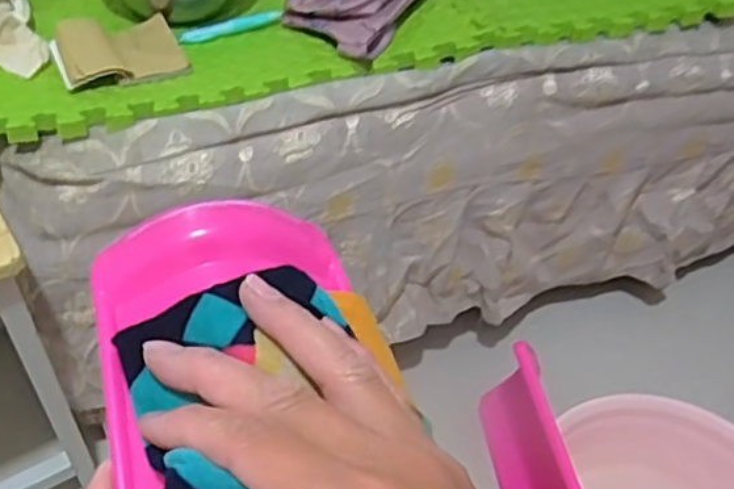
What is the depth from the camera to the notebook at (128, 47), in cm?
81.2
